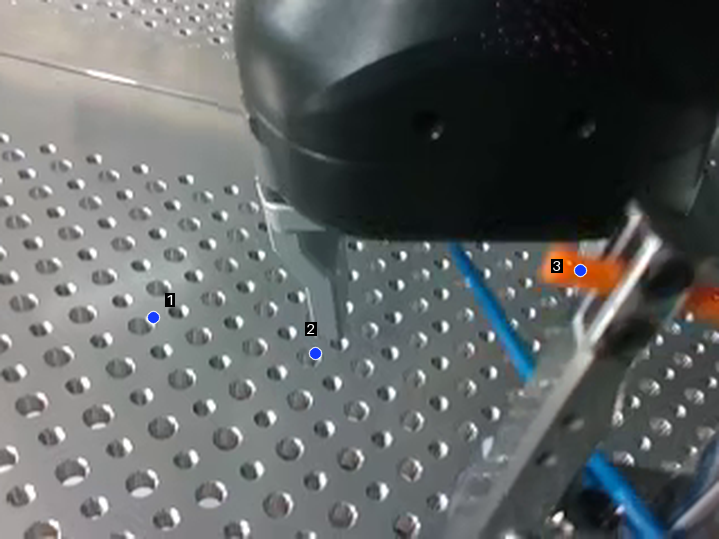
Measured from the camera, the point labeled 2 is 257 mm away.
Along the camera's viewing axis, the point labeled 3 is 58 mm out.
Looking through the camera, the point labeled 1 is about 255 mm away.
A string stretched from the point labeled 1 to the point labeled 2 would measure 60 mm.
